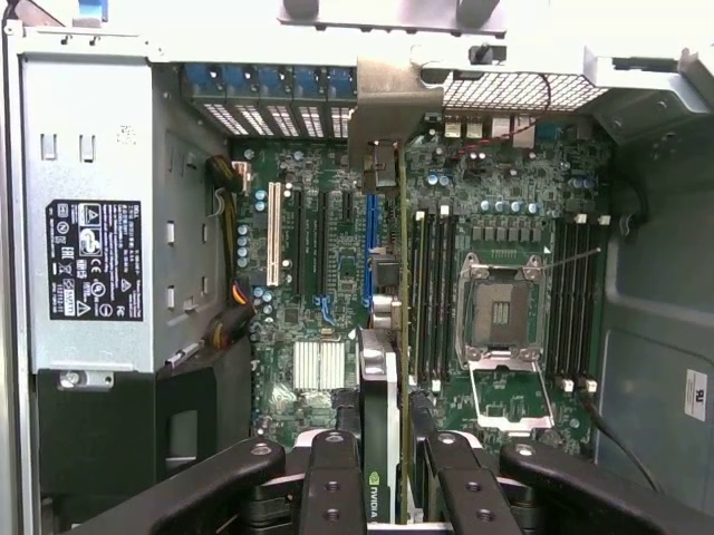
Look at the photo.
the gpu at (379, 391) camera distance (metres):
0.133
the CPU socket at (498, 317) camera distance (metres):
0.385
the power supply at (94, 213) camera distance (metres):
0.231
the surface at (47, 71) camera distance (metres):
0.226
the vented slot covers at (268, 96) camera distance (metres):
0.264
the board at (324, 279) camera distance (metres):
0.373
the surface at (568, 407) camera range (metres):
0.393
